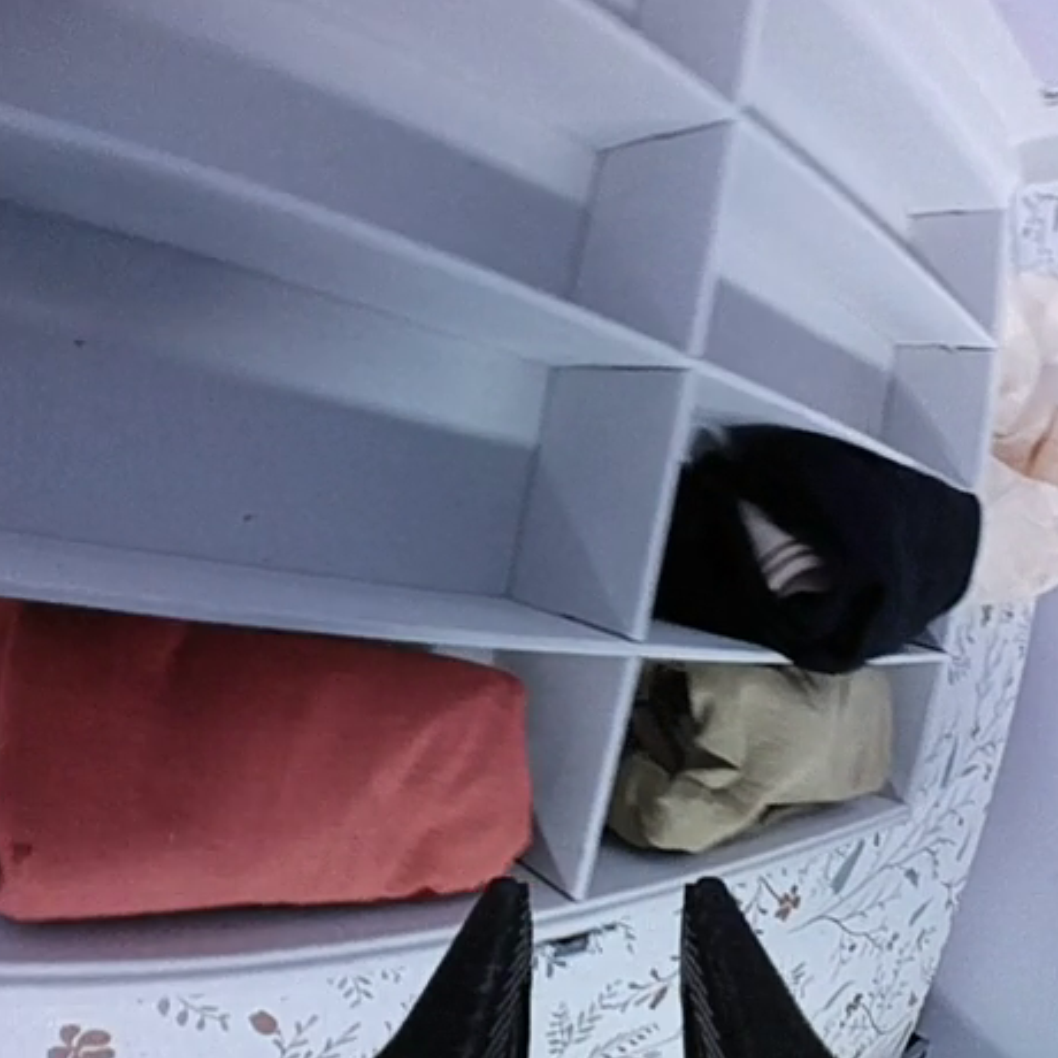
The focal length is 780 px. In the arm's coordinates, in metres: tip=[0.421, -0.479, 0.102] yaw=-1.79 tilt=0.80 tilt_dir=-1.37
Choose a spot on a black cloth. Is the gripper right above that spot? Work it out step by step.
Black cloth: pixel (891, 530)
Going straight down, the gripper lands at: (425, 788)
Error right in the image ≈ 0.117 m
Error up in the image ≈ 0.034 m
Image right, in the arm's axes = (cos(yaw), sin(yaw)) = (cos(-1.79), sin(-1.79)) = (-0.217, -0.976)
Image up, in the arm's axes = (-sin(yaw), cos(yaw)) = (0.976, -0.217)
Move = error right * image right + error up * image up = 0.117 * (-0.217, -0.976) + 0.034 * (0.976, -0.217) = (0.008, -0.122) m
New position = tip + move = (0.421, -0.479) + (0.008, -0.122) = (0.429, -0.601) m
Distance to move = sqrt(0.008^2 + (-0.122)^2) = 0.122 m
Lined up (within 0.02 m)? 0.122 >= 0.02, so no
